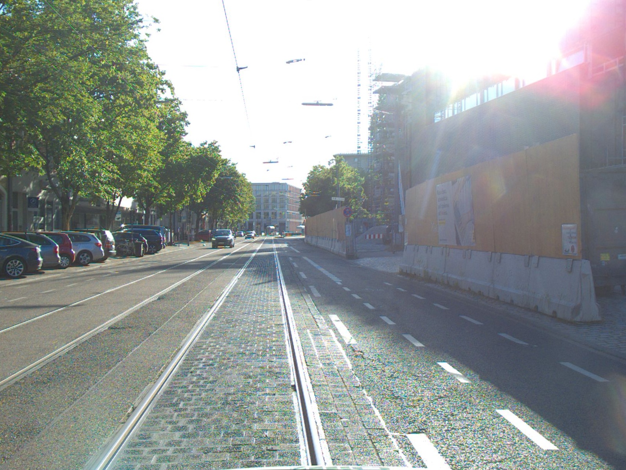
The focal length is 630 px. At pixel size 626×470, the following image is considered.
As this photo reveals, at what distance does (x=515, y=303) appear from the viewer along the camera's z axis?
12.8 metres

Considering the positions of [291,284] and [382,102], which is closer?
[291,284]

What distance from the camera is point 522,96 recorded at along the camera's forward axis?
172ft

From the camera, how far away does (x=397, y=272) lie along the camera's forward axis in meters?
23.9

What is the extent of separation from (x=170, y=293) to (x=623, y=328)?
9882 mm

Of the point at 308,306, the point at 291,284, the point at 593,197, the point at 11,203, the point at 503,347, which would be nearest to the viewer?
the point at 503,347

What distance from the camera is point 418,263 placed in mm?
21869

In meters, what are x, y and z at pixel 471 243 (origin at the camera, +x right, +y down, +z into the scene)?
(4.12, 0.22, 16.49)

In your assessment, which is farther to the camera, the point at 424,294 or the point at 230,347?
the point at 424,294

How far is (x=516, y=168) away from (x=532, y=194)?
0.92m

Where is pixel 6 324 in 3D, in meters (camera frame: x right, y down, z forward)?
(-5.01, 1.39, 10.27)

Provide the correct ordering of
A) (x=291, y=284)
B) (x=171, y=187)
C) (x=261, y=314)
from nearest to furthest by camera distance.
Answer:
(x=261, y=314), (x=291, y=284), (x=171, y=187)

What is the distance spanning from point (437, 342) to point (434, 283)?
9358 millimetres

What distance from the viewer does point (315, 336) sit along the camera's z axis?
8968mm

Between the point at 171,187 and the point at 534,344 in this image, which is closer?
the point at 534,344

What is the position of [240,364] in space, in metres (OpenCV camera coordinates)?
(-0.82, 1.40, 7.15)

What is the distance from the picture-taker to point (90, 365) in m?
7.07

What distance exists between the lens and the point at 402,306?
12265 mm

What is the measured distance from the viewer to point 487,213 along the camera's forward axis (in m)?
15.0

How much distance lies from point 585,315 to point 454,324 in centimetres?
233

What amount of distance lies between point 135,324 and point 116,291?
5.80 metres

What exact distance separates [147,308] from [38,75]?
11.0 metres

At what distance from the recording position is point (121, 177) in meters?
32.4
